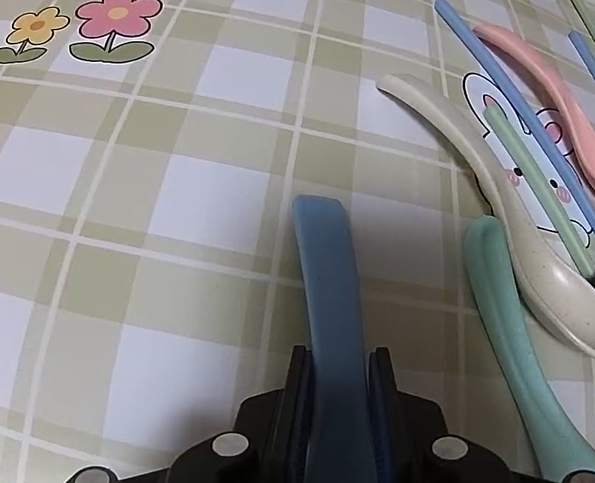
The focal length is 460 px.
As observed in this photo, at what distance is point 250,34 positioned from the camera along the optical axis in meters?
0.19

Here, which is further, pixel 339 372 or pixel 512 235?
pixel 512 235

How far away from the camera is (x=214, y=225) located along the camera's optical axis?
0.14m

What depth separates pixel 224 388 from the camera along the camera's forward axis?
12.4cm

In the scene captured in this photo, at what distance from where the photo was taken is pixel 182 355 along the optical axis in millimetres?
125

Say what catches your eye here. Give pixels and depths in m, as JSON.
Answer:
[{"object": "teal spoon", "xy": [519, 343], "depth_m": 0.140}, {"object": "dark blue spoon", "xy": [342, 461], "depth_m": 0.106}, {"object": "cream spoon", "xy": [556, 285], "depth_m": 0.151}, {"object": "checked tabletop", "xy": [46, 196], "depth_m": 0.137}]

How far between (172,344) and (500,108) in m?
0.18

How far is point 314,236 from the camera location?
0.14 meters

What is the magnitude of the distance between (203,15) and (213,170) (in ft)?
0.29

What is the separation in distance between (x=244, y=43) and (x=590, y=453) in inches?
8.43

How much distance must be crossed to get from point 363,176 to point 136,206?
3.23 inches

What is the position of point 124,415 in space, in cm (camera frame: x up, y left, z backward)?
(-4.8, 4.9, -11.4)

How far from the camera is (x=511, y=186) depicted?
167mm

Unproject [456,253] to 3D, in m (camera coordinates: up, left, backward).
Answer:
(-0.004, -0.058, -0.160)

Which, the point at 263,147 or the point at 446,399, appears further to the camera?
the point at 263,147

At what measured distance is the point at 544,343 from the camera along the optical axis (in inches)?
5.91

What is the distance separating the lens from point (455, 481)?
68mm
